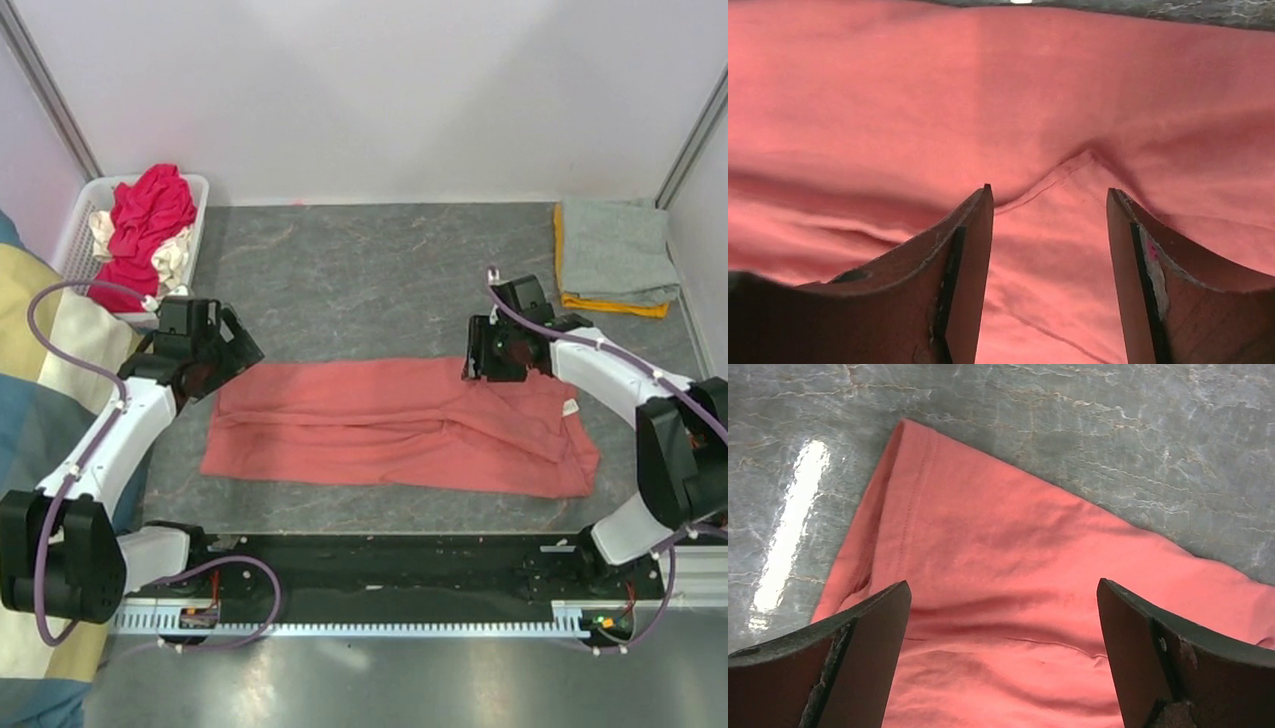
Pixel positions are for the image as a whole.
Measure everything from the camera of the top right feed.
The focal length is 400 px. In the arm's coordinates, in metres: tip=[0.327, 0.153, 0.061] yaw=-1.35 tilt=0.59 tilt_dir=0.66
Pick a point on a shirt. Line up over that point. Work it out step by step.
Shirt: at (1057, 80)
Spot straight below the gripper: (1071, 164)
Offset right in the image ≈ -0.007 m
Offset up in the image ≈ 0.037 m
Image right, in the arm's axes = (cos(yaw), sin(yaw)) = (cos(-1.35), sin(-1.35)) = (0.219, -0.976)
Image up, in the arm's axes = (-sin(yaw), cos(yaw)) = (0.976, 0.219)
Move = offset right × image right + offset up × image up = -0.007 × (0.219, -0.976) + 0.037 × (0.976, 0.219) = (0.035, 0.015) m
Goal = tip + move = (0.327, 0.153) + (0.035, 0.015) = (0.362, 0.168) m
Distance to move = √(0.035² + 0.015²) = 0.038 m
Lined up before moving (within 0.02 m)? 0.038 ≥ 0.02, so no
